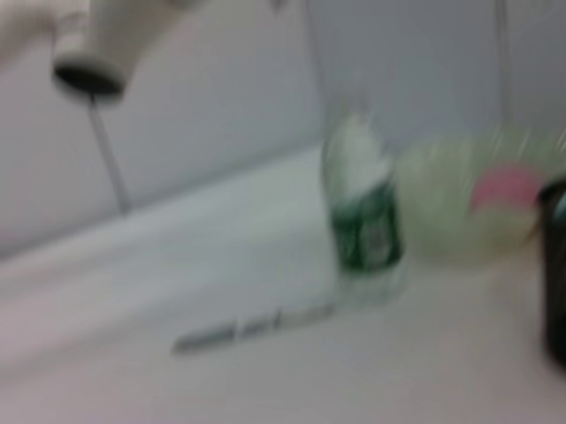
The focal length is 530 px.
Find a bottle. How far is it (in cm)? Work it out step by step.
Position in the image: (356, 159)
Opposite edges: (349, 103), (374, 301)
Span in the image = √((374 - 349)² + (301 - 103)²) = 200 px
True span ≈ 16.5 cm
Depth = focal length × true span / span in the image = 530 × 16.5 / 200 = 43.7 cm
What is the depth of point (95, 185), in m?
0.829
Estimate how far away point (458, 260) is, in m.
0.474
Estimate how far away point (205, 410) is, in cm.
37.0
